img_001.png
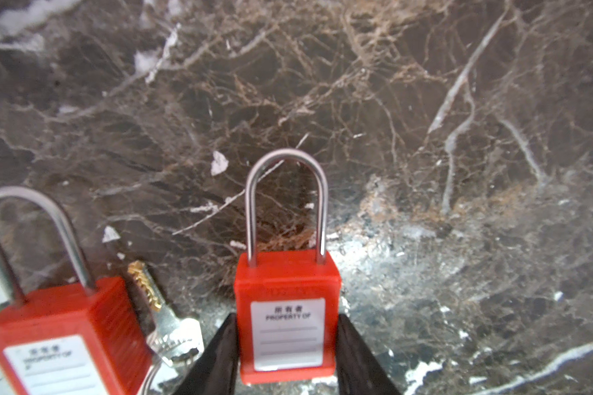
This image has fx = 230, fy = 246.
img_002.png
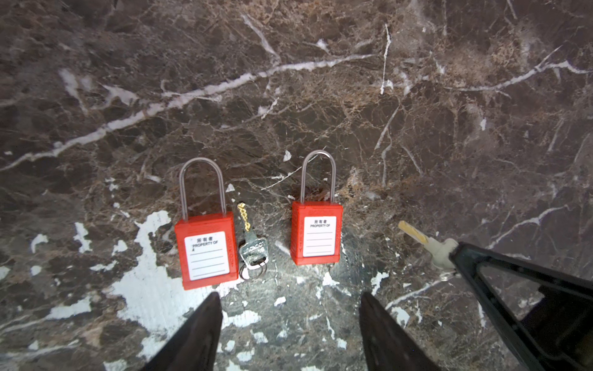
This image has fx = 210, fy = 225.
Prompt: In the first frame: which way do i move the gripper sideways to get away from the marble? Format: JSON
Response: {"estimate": "left"}

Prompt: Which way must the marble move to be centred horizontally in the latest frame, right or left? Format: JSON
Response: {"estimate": "left"}

